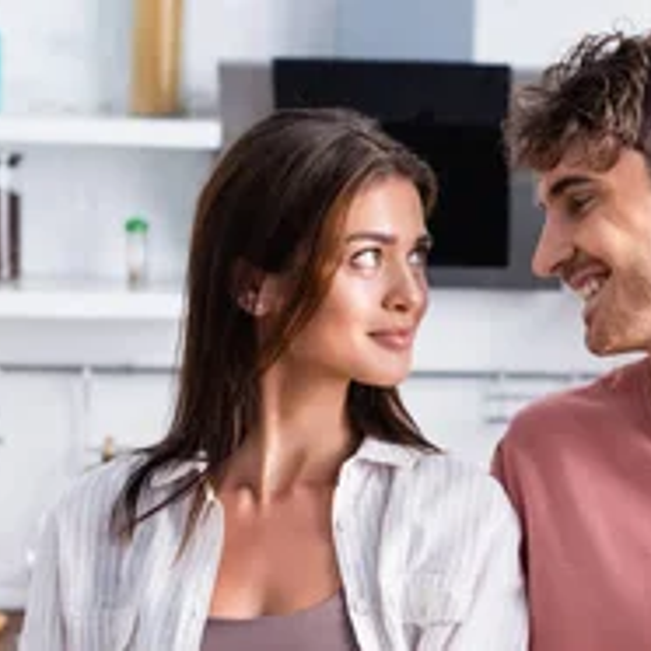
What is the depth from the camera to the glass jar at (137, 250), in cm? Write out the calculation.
Edge pixels: (135, 215), (135, 286)
True size across the line of sight ≈ 11.2 cm
Size in pixels = 286 - 215 = 71 px
Focal length ≈ 2380 px
Depth = focal length * true size / size in pixels = 2380 * 11.2 / 71 = 375.4 cm
